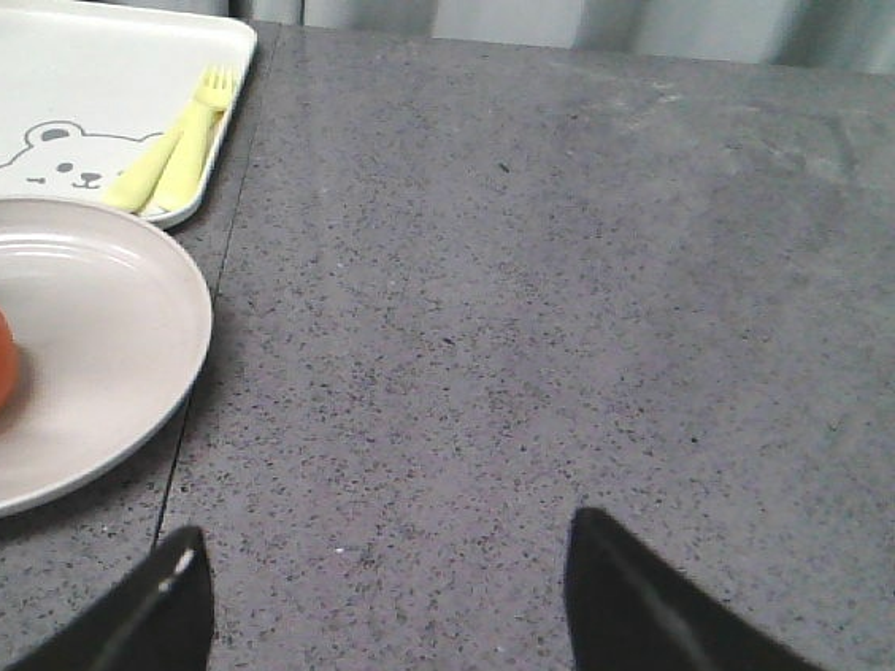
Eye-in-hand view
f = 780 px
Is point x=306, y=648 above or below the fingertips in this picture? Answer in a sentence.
In the picture, point x=306, y=648 is below the fingertips.
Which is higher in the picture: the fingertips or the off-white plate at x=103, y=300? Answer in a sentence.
In the picture, the off-white plate at x=103, y=300 appears higher than the fingertips.
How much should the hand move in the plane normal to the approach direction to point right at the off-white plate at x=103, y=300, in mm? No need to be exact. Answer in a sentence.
To line the gripper up with the off-white plate at x=103, y=300 in its own frame, it should move 146 millimeters left and 39 millimeters down.
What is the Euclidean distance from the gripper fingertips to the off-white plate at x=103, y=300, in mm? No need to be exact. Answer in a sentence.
From the fingertips, the distance to the off-white plate at x=103, y=300 comes to 322 millimeters.
